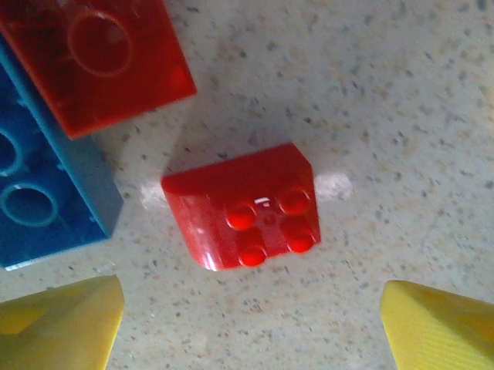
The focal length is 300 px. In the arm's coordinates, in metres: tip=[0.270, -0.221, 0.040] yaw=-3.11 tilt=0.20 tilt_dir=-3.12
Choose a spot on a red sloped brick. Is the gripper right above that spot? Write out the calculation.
Red sloped brick: pixel (243, 208)
Spot straight below the gripper: (245, 272)
Gap right in the picture ≈ 0.000 m
Gap up in the picture ≈ 0.026 m
Picture right, in the arm's axes = (cos(yaw), sin(yaw)) = (cos(-3.11), sin(-3.11)) = (-1.000, -0.032)
Picture up, in the arm's axes = (-sin(yaw), cos(yaw)) = (0.032, -1.000)
Move = gap right × picture right + gap up × picture up = 0.000 × (-1.000, -0.032) + 0.026 × (0.032, -1.000) = (0.001, -0.026) m
Goal = tip + move = (0.270, -0.221) + (0.001, -0.026) = (0.271, -0.247) m
Length of the move = √(0.001² + (-0.026)²) = 0.026 m
Lined up (within 0.02 m)? 0.026 ≥ 0.02, so no
